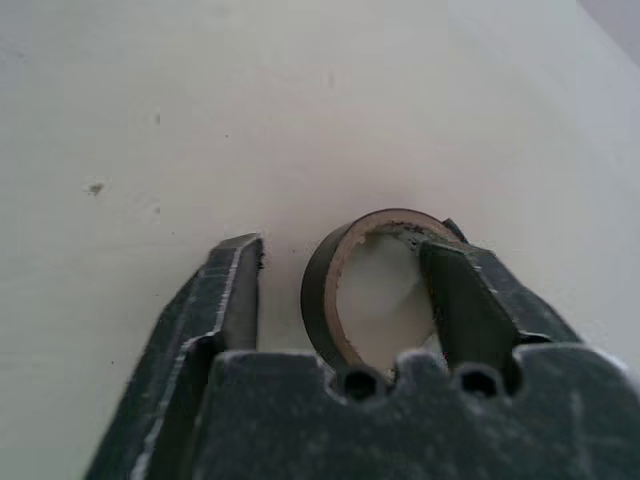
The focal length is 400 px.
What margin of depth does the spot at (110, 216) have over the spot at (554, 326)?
I'd say 34 millimetres.

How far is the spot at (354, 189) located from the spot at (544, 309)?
Roughly 62 millimetres.

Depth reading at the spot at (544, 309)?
68 millimetres or so.

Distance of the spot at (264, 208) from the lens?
Looks like 110 millimetres.

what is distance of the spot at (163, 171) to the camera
Close to 104 millimetres.

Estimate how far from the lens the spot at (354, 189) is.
Its depth is about 117 millimetres.

